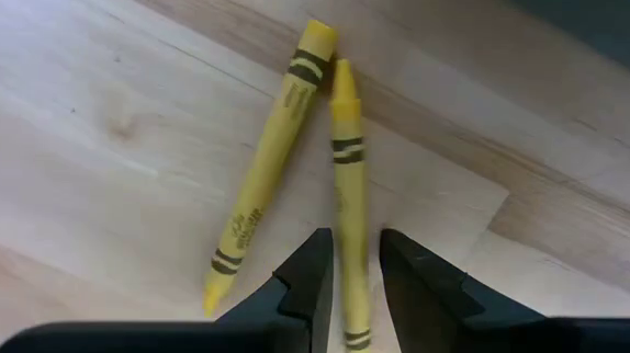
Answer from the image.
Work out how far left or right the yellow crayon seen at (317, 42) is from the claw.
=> 14 millimeters left
